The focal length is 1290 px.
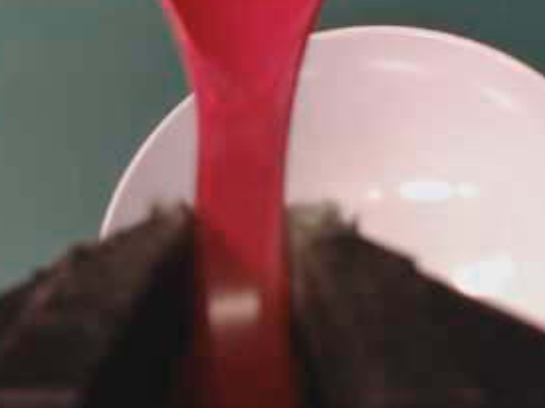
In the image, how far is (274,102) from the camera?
0.531 feet

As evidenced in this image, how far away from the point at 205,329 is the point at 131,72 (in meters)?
0.33

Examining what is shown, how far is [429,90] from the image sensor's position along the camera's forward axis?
0.39m

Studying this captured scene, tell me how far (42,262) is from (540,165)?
0.17m

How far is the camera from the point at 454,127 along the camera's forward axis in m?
0.40

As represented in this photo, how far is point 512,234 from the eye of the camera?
391 millimetres

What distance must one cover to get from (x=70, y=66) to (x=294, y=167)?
11.1 cm

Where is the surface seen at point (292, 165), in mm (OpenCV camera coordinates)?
(6, -12, 412)

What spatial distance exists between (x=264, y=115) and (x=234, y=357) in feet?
0.10

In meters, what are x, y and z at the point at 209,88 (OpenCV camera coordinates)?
(-0.008, -0.015, 0.163)

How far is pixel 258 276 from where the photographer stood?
15.4 centimetres

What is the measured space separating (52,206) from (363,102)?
0.401 feet

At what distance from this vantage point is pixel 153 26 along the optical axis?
1.563ft

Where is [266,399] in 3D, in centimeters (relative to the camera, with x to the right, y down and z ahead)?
(-0.1, 2.2, 14.7)

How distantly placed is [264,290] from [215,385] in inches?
0.50

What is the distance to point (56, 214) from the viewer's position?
45.1 cm

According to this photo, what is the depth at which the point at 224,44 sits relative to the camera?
16.5 cm

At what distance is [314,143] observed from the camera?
0.41m
